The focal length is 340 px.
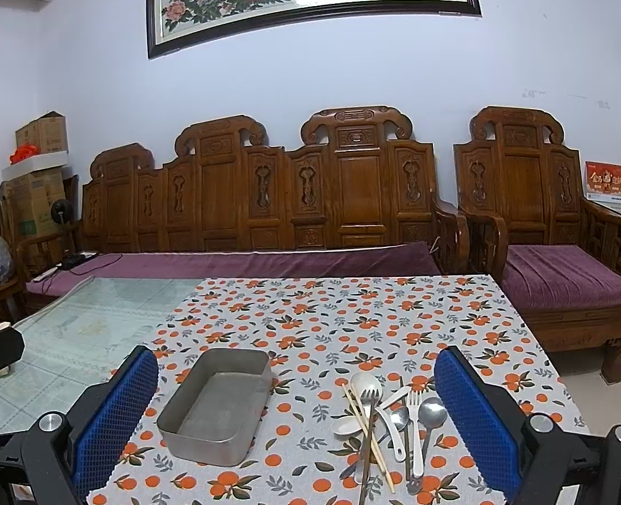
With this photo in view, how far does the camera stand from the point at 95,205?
1.873 meters

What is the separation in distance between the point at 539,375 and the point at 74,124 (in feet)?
8.851

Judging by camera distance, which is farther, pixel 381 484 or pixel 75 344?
pixel 75 344

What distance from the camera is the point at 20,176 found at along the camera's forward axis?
154.4 centimetres

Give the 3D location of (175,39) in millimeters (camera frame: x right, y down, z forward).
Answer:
(-746, -1208, 1551)

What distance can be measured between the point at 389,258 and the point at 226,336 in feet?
2.744

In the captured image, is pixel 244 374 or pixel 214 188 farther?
pixel 214 188

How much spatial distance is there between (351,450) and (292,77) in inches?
63.36

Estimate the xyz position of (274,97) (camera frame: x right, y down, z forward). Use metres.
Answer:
(-0.174, -0.773, 1.582)

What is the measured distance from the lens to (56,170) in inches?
69.90

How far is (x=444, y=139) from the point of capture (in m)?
1.478

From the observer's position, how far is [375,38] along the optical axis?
140.3 centimetres

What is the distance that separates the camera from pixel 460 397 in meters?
0.093

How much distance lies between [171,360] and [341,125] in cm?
129.5

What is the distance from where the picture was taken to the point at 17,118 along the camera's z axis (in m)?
1.697

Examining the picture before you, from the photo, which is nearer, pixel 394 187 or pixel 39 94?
pixel 394 187

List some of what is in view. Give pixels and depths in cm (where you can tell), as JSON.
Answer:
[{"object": "glass-topped table", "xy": [104, 314]}, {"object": "empty grey metal tray", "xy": [217, 405], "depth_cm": 49.1}, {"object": "orange-print tablecloth", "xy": [353, 314], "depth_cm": 75.8}]

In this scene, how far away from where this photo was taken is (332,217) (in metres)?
1.580
